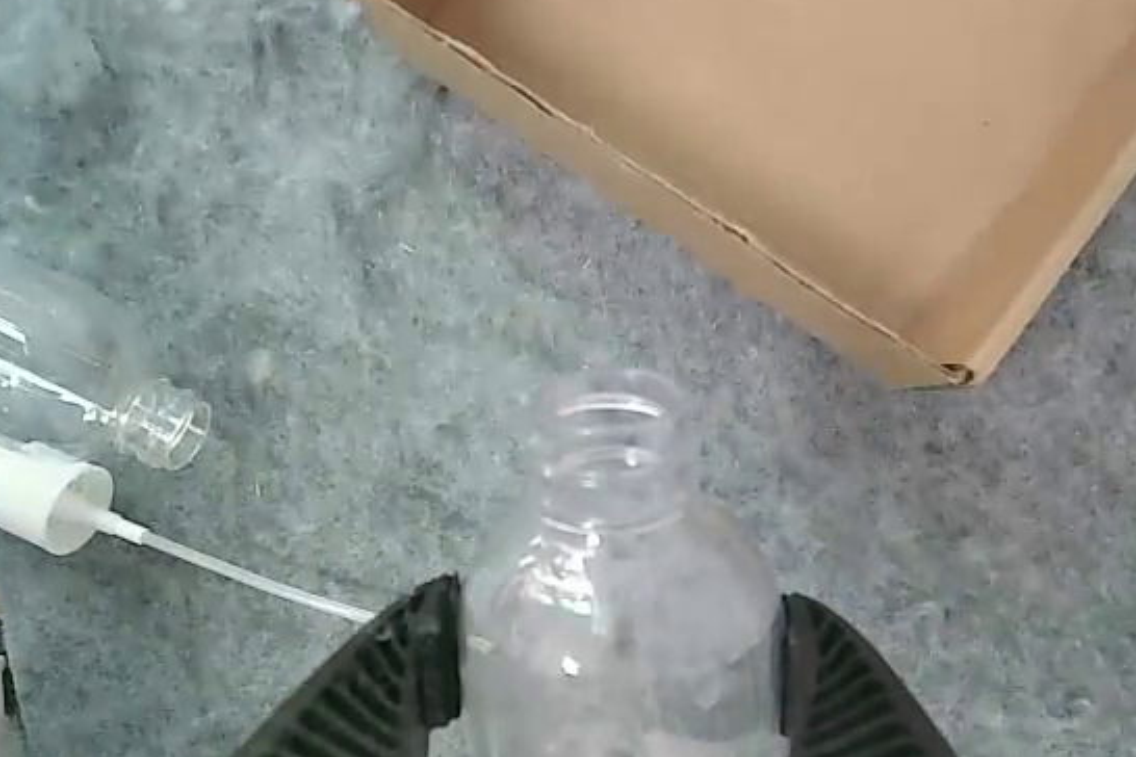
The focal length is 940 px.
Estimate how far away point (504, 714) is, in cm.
13.0
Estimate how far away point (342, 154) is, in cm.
23.6
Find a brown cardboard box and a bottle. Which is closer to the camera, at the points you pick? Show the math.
Brown cardboard box: pixel (891, 146), depth ~ 23.2 cm
Bottle: pixel (618, 608), depth ~ 12.7 cm
Depths: 12.7 < 23.2
Closer to the camera: bottle
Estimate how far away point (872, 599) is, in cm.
23.6
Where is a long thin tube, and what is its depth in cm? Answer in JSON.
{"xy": [152, 539], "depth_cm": 23.8}
